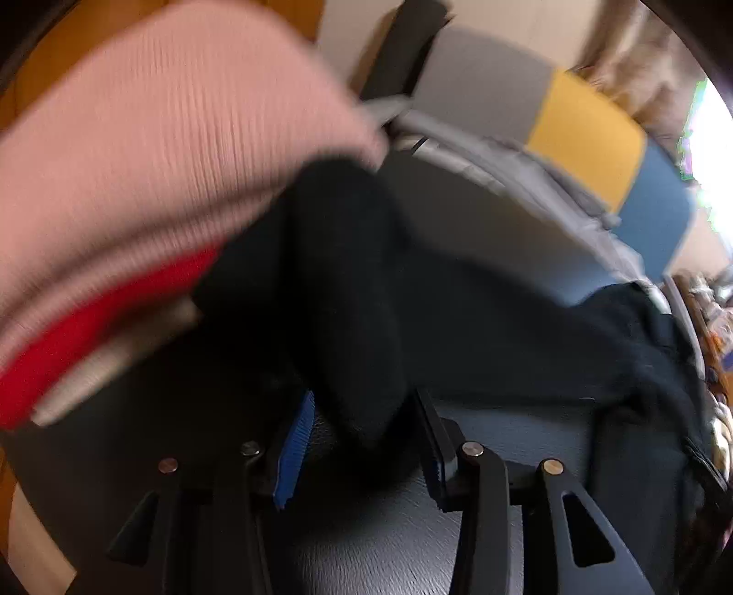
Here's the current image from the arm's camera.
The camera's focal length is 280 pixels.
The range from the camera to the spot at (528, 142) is 62.3 cm.
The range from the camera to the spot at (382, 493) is 11.7 cm.
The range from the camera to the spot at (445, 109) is 68.4 cm.
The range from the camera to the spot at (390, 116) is 59.5 cm.
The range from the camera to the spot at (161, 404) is 11.5 cm.
